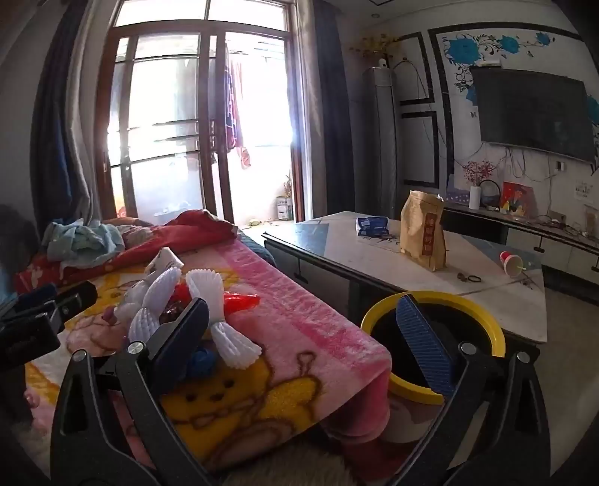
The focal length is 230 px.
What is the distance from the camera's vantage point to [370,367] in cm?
22.9

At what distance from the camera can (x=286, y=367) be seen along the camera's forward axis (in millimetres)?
233

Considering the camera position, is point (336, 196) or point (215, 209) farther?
point (336, 196)

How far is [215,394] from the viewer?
0.191 metres

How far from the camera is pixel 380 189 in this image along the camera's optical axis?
85.91 inches

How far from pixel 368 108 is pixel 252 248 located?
1.967m

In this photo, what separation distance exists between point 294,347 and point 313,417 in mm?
99

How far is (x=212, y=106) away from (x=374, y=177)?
1.659 m

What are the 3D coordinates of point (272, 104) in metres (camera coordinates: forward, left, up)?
(2.443, 0.327, 1.612)

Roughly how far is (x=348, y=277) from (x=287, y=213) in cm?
250.3

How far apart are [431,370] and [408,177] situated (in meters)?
2.565

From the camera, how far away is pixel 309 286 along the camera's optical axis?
1009 millimetres

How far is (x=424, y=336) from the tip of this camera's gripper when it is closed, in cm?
7.2

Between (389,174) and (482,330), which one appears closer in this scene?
(482,330)

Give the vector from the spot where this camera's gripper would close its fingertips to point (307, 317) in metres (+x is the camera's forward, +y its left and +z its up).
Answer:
(0.197, -0.011, -0.080)

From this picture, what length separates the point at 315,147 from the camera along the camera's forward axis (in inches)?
72.77

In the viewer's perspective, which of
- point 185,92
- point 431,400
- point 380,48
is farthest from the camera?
point 380,48

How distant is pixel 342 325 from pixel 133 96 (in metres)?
1.967

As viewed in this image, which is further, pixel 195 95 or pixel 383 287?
pixel 195 95

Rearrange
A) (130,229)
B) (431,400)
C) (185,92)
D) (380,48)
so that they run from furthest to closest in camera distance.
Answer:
1. (380,48)
2. (185,92)
3. (130,229)
4. (431,400)

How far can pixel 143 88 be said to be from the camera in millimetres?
1180

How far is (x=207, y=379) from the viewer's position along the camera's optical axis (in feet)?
0.687

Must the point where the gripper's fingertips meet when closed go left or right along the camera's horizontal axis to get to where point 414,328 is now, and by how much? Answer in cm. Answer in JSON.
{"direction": "right", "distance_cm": 4.9}

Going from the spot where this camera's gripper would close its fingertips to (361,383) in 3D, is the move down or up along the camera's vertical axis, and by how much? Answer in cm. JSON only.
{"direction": "down", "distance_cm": 12.6}

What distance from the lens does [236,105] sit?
211.8 centimetres

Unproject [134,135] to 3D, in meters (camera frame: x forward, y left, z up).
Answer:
(1.257, 1.215, 0.762)

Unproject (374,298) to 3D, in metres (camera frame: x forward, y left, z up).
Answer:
(0.698, -0.241, -0.195)
